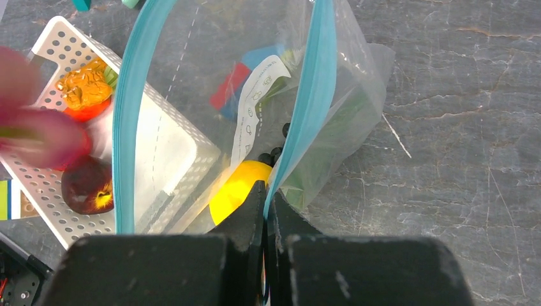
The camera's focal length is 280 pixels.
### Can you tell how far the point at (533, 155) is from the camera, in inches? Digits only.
10.8

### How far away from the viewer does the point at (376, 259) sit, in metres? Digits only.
0.032

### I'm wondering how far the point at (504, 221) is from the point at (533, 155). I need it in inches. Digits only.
2.8

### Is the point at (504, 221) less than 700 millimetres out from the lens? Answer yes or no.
yes

